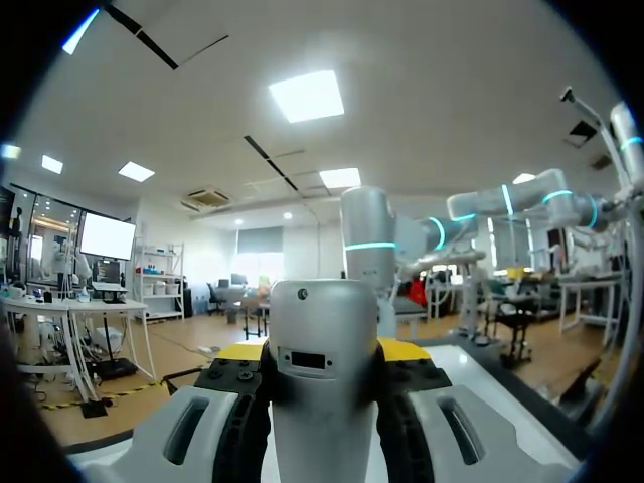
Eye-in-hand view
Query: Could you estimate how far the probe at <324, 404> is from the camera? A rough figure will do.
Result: 7 centimeters
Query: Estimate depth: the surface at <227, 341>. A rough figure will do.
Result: 288 centimeters
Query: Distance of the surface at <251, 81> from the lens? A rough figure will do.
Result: 135 centimeters
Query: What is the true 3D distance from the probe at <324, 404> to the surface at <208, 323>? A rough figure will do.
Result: 487 centimeters
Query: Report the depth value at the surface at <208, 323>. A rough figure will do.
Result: 391 centimeters
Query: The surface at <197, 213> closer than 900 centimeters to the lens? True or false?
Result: true
